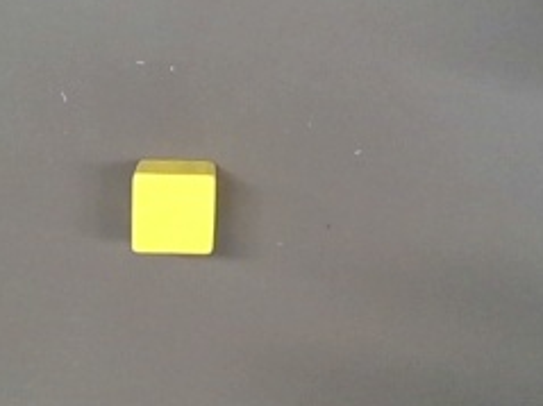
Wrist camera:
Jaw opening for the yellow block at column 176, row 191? about 4.9cm
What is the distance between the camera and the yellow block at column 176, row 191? about 52.8cm
